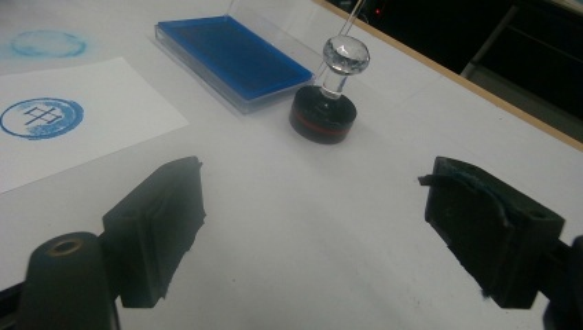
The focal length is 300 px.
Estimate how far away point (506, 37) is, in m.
1.418
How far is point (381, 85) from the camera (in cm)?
34.5
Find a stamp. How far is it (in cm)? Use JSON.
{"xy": [39, 118], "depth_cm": 18.8}
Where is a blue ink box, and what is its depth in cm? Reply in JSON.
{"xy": [249, 72], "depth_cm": 26.4}
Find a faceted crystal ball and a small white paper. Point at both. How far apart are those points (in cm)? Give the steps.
Faceted crystal ball: at (347, 57), depth ≈ 20.3 cm
Small white paper: at (81, 112), depth ≈ 20.1 cm
Gap across the image ≈ 18.4 cm
Depth gap = 20.3 − 20.1 = 0.2 cm
Straight-line distance = √(gap across the image² + depth gap²) = √(18.4² + 0.2²) = 18.4 cm
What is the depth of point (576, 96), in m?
1.357
